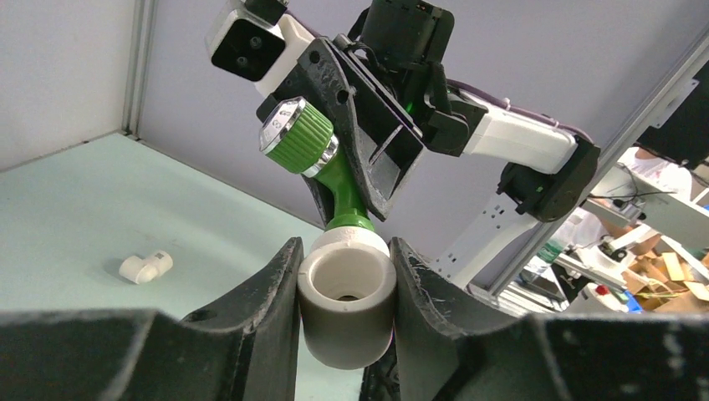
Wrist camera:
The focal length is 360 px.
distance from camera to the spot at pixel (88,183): 0.678 m
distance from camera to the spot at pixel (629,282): 3.394 m
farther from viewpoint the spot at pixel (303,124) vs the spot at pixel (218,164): the spot at pixel (218,164)
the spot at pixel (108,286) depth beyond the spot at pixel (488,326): 0.459 m
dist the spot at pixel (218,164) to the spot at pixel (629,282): 3.943 m
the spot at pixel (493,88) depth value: 0.737 m
